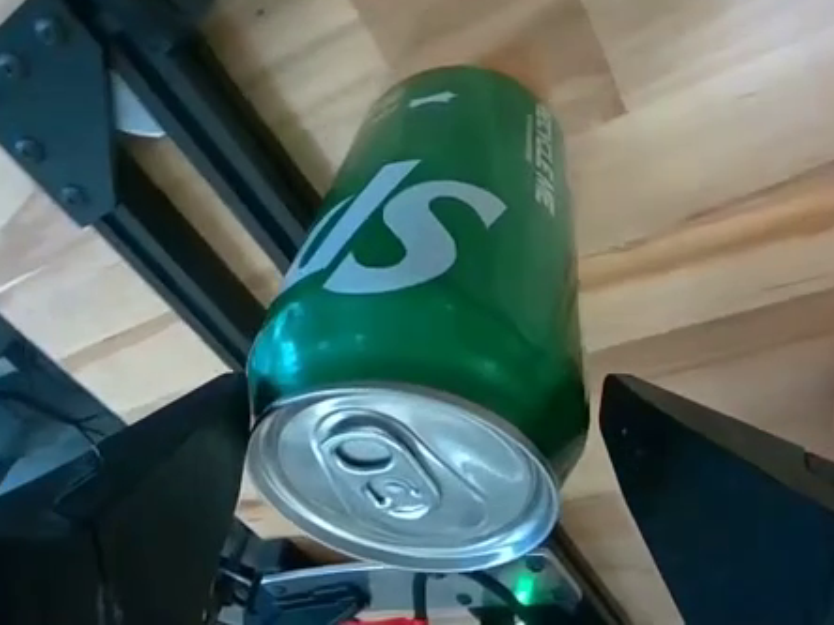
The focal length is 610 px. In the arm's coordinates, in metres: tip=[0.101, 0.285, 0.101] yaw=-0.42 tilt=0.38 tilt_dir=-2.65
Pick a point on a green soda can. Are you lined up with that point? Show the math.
Green soda can: at (419, 406)
Spot straight below the gripper: (429, 399)
Error right in the picture ≈ 0.001 m
Error up in the picture ≈ 0.015 m
Picture right, in the arm's axes = (cos(yaw), sin(yaw)) = (cos(-0.42), sin(-0.42)) = (0.913, -0.408)
Picture up, in the arm's axes = (-sin(yaw), cos(yaw)) = (0.408, 0.913)
Move = error right * picture right + error up * picture up = 0.001 * (0.913, -0.408) + 0.015 * (0.408, 0.913) = (0.007, 0.013) m
Goal = tip + move = (0.101, 0.285) + (0.007, 0.013) = (0.108, 0.298) m
Length of the move = sqrt(0.007^2 + 0.013^2) = 0.015 m
Lined up (within 0.02 m)? 0.015 < 0.02, so yes
